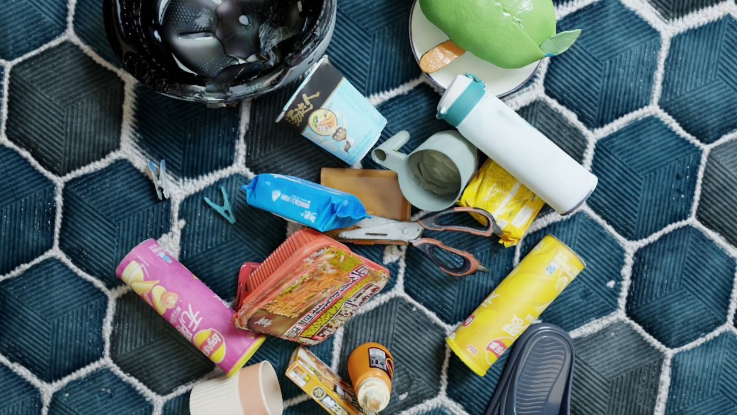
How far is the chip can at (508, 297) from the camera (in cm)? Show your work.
Edge pixels: (567, 247), (461, 361)
Real size across the line of sight ~ 22.0 cm
Size in the image = sqrt((567 - 461)**2 + (361 - 247)**2) = 156 px
Focal length ~ 530 px
Distance = focal length * real size / size in the image = 530 * 22.0 / 156 = 74.7 cm
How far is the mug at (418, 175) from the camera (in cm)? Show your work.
Edge pixels: (372, 158), (477, 158)
Real size across the line of sight ~ 14.1 cm
Size in the image = 477 - 372 = 105 px
Distance = focal length * real size / size in the image = 530 * 14.1 / 105 = 71.2 cm
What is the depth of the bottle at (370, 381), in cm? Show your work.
Edge pixels: (370, 342), (370, 412)
Real size across the line of sight ~ 9.4 cm
Size in the image = 412 - 342 = 70 px
Distance = focal length * real size / size in the image = 530 * 9.4 / 70 = 71.2 cm
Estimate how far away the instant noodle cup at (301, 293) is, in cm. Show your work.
Edge pixels: (239, 278), (389, 278)
Real size across the line of sight ~ 19.8 cm
Size in the image = 389 - 239 = 150 px
Distance = focal length * real size / size in the image = 530 * 19.8 / 150 = 70.0 cm
